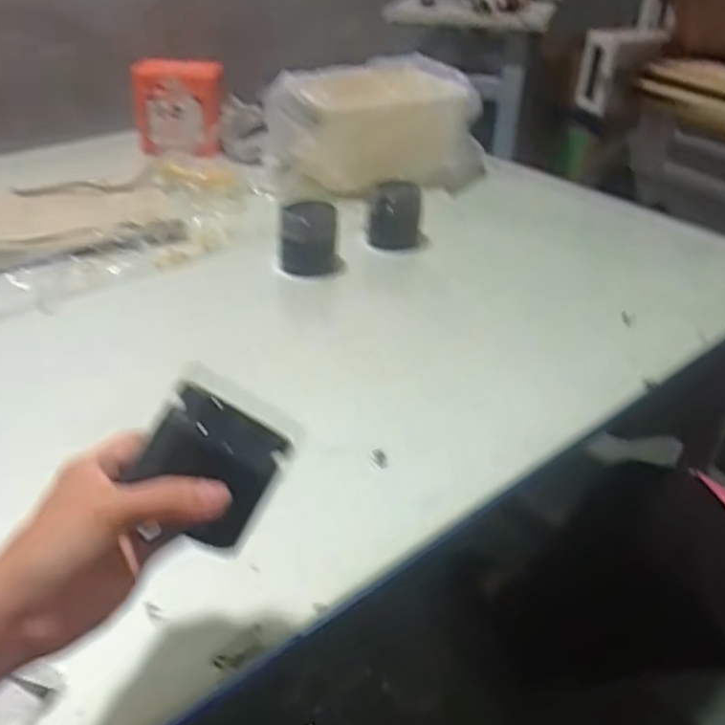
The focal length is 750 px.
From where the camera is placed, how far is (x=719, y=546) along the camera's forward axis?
809 millimetres

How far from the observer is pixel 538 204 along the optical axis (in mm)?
1007

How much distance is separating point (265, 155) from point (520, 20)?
0.605 metres

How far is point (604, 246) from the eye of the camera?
3.065 feet

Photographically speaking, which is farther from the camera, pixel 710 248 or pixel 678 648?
pixel 710 248

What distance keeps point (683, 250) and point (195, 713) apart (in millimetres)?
761

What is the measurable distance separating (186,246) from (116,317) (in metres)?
0.131

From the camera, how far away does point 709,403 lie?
898 mm

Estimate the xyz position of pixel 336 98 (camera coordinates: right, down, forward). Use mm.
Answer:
(-33, -324, 919)

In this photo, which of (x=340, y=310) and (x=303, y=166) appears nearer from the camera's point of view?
(x=340, y=310)

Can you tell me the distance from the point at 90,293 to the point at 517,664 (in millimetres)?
630

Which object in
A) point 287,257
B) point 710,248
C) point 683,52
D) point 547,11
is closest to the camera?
point 287,257

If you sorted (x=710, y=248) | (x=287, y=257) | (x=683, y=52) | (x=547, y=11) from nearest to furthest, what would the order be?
(x=287, y=257) < (x=710, y=248) < (x=683, y=52) < (x=547, y=11)

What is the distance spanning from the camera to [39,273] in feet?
2.588

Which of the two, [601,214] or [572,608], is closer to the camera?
[572,608]

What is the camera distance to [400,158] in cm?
99.6

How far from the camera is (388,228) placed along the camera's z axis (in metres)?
0.871

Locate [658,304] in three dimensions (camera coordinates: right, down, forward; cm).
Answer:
(30.7, -6.0, 79.1)

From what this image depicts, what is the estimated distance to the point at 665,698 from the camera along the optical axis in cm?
83.5

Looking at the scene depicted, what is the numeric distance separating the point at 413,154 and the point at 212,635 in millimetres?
723

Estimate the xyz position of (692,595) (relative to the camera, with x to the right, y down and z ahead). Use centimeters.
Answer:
(35.6, 25.2, 82.3)

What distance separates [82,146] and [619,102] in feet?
2.616

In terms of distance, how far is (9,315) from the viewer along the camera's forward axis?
72.9 cm
